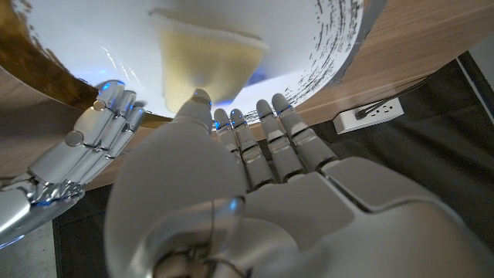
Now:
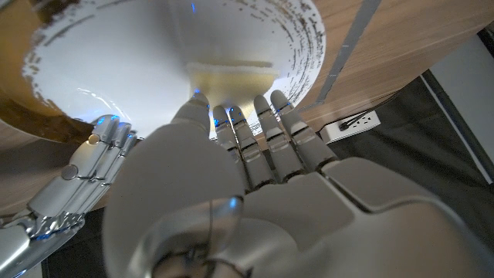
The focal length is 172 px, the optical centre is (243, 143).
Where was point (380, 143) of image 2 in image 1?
[401, 136]
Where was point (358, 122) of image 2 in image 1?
[378, 110]
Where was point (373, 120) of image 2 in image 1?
[395, 109]
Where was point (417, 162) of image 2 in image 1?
[442, 159]
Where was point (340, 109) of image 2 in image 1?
[358, 93]
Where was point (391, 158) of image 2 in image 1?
[412, 153]
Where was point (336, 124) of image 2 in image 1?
[352, 112]
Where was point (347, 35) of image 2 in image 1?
out of view
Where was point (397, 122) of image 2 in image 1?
[423, 113]
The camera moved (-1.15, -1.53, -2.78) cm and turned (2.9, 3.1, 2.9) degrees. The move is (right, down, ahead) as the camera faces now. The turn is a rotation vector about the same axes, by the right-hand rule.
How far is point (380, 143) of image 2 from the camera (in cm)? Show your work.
Match in image 1: (401, 136)
Lens distortion: small
With the camera's turn undone = (401, 136) rotated by (-2.9, -3.1, -2.9) degrees = (384, 137)
Shift in y = 137 - 143 = -6 px, too small to triangulate
Estimated depth ≈ 53.5 cm
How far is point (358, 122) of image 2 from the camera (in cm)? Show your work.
Match in image 1: (378, 110)
Lens distortion: small
With the camera's turn undone = (378, 110) rotated by (-2.9, -3.1, -2.9) degrees = (361, 114)
Shift in y = 114 - 122 = -8 px, too small to triangulate
Estimated depth ≈ 50.0 cm
